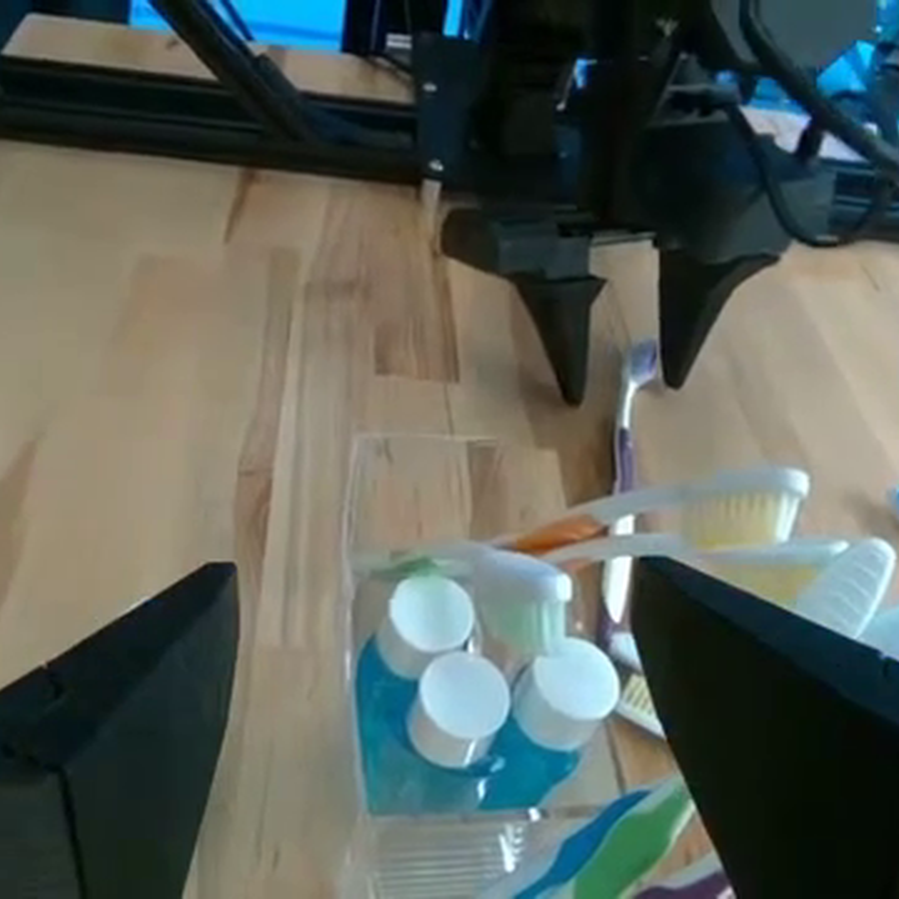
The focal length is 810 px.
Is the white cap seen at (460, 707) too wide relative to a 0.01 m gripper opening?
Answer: yes
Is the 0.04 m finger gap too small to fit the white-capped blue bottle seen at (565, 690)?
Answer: no
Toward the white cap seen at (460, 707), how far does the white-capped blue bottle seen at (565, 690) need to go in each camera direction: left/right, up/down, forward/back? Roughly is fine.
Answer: 0.03 m to the left, 0.00 m down, 0.01 m back
